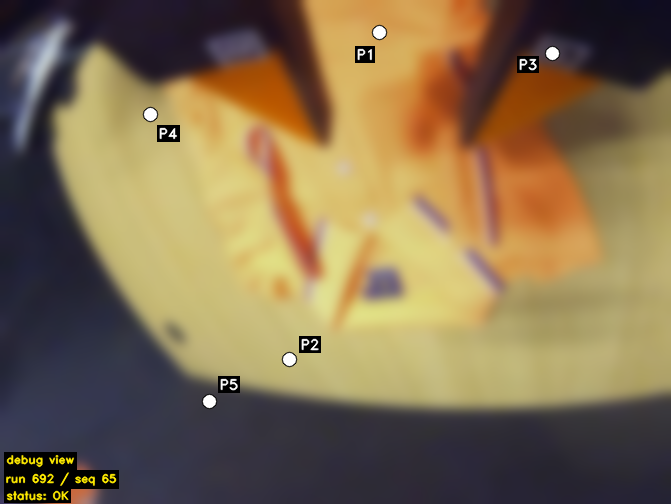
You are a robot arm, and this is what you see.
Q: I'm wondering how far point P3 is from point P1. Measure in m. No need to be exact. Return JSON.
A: {"estimate_m": 0.16}
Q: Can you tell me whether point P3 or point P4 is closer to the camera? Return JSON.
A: {"estimate": "point P3"}
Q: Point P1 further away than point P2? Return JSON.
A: {"estimate": false}
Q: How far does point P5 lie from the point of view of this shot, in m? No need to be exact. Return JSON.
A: {"estimate_m": 0.49}
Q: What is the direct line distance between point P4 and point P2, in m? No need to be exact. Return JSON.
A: {"estimate_m": 0.40}
